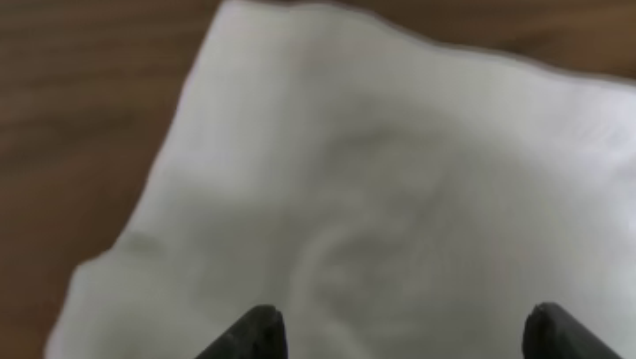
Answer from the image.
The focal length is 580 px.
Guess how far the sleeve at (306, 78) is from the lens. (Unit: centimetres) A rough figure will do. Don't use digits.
fifteen centimetres
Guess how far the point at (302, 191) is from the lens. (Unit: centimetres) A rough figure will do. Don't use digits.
fourteen centimetres
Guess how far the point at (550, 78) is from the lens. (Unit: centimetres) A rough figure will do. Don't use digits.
fourteen centimetres
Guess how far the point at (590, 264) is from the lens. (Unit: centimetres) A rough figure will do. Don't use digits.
twelve centimetres
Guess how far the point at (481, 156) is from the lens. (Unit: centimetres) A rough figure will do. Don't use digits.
thirteen centimetres
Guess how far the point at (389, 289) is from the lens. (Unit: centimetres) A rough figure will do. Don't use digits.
twelve centimetres
